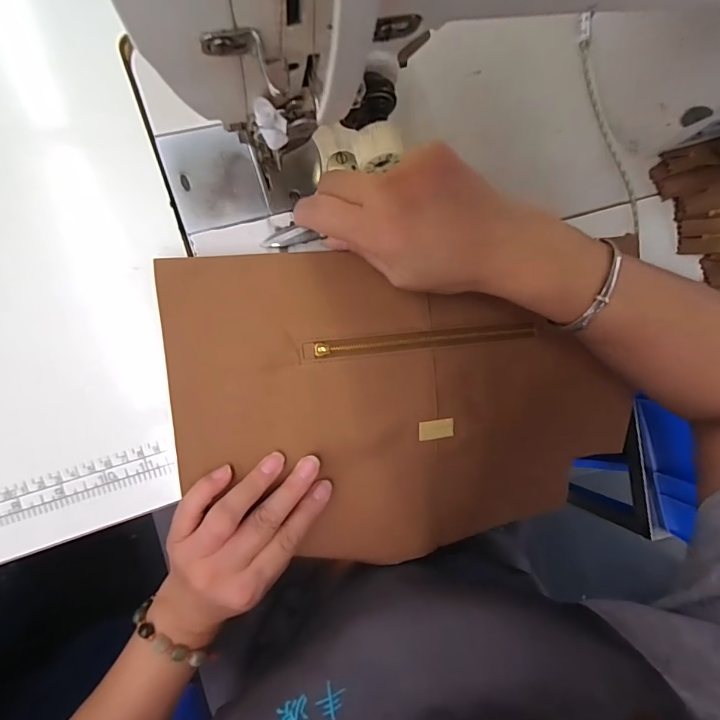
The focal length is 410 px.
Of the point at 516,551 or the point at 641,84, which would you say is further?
the point at 516,551

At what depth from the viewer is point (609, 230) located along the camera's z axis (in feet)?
1.082

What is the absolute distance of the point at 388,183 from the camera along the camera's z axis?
23.7 cm

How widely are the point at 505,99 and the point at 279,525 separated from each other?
350mm

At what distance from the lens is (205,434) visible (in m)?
0.277

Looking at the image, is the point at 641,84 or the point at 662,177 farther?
the point at 662,177

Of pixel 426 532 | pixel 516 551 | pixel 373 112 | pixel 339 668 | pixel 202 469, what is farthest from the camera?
pixel 516 551

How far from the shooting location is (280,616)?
0.371 meters

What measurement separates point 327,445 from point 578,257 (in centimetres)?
20.1

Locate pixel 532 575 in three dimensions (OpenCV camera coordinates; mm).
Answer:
(187, 236, 422)

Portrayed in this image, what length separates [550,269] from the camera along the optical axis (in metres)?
0.244

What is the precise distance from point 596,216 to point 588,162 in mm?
41

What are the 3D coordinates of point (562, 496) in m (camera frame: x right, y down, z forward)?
(0.181, 0.124, 0.352)

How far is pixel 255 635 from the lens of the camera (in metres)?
0.363

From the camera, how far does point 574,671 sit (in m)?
0.201

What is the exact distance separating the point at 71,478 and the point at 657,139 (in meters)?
0.475

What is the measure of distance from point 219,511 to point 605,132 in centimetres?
39.8

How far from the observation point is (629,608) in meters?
0.248

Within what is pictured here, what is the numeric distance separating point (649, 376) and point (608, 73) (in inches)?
8.98

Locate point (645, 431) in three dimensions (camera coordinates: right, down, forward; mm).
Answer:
(435, 112, 603)

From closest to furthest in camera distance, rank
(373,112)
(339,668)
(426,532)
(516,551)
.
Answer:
(373,112), (339,668), (426,532), (516,551)

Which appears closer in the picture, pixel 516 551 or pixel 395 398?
pixel 395 398

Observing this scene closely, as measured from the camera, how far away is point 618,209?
0.329 m
